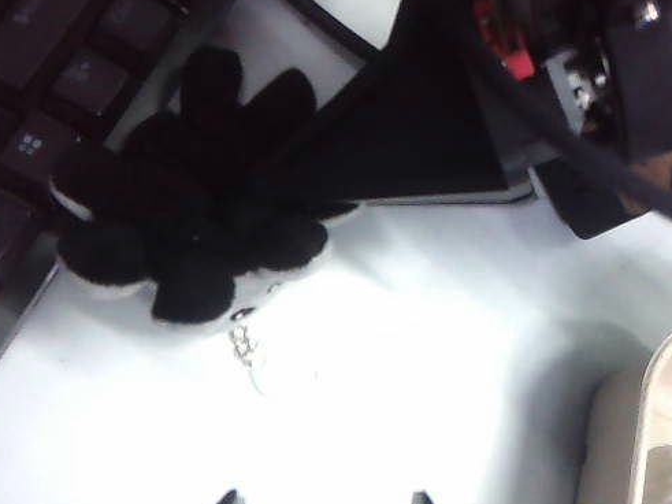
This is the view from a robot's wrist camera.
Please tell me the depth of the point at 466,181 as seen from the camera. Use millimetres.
Approximately 147 millimetres

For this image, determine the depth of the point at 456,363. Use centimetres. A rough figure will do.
Approximately 24 centimetres

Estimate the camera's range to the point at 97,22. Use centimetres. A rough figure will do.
Approximately 18 centimetres

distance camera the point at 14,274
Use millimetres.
Approximately 171 millimetres

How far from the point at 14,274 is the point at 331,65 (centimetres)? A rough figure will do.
Approximately 14 centimetres

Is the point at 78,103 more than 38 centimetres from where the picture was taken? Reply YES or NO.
NO

